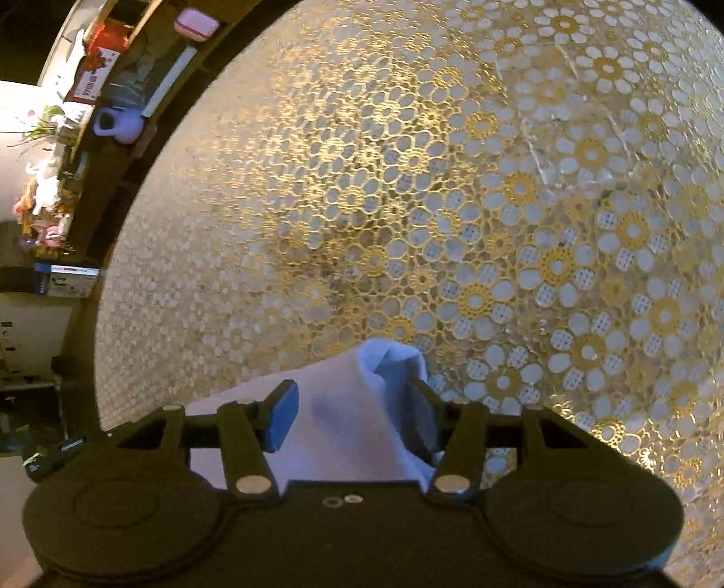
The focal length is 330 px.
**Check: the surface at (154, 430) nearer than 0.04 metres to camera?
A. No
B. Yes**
A

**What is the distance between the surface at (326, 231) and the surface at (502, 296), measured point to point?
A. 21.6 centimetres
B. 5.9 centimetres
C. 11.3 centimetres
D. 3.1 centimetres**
C

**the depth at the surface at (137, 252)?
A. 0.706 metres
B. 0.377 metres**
B

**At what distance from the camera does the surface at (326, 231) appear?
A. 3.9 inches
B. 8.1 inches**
B

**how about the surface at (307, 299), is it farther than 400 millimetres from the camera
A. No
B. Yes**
A

